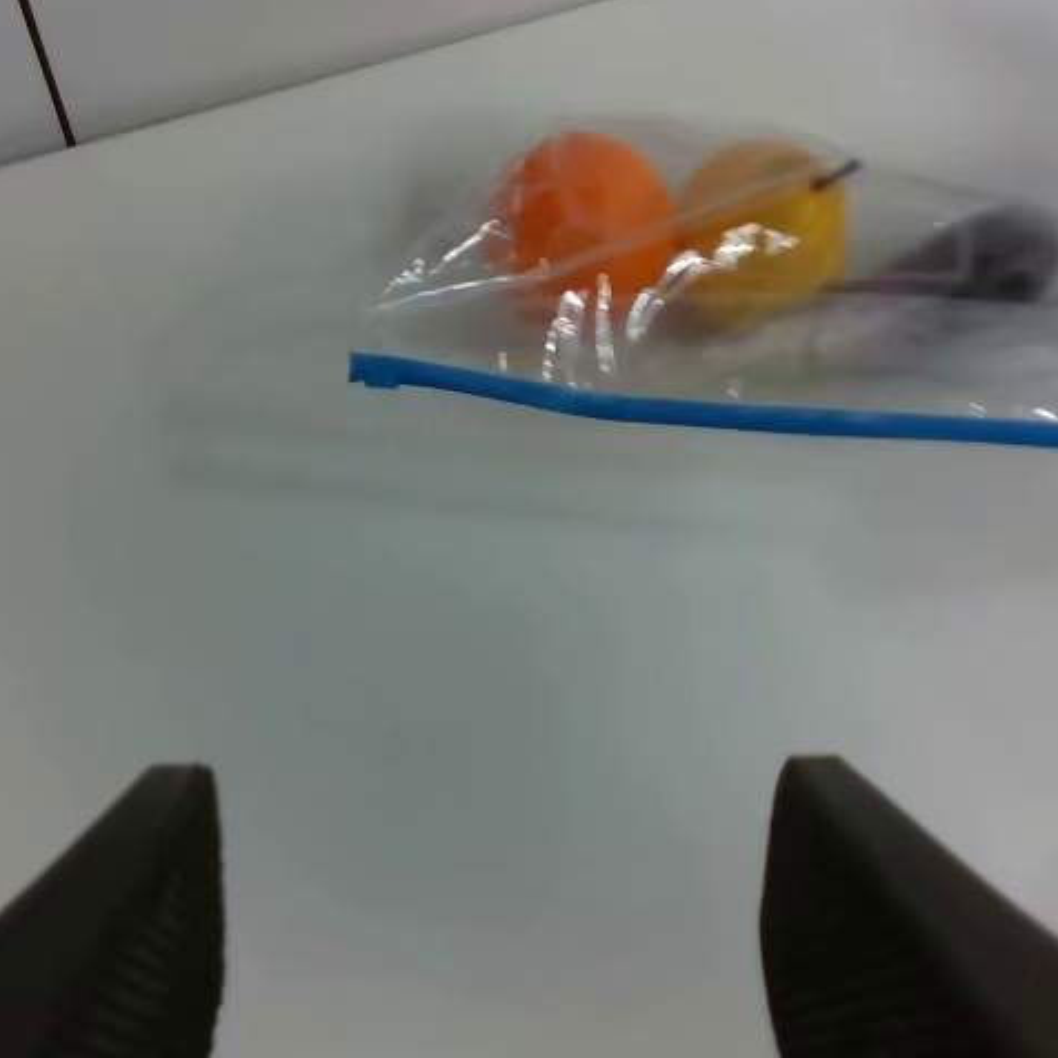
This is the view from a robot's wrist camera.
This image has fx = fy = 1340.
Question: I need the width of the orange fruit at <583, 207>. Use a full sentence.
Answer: To grasp the orange fruit at <583, 207>, the gripper must open about 5.9 cm.

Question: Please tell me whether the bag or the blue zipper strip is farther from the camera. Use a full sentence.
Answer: As for the bag and the blue zipper strip, the farther away is the bag.

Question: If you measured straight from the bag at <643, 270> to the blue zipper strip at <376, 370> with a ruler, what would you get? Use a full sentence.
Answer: distance from the bag at <643, 270> to the blue zipper strip at <376, 370> is roughly 14.6 cm

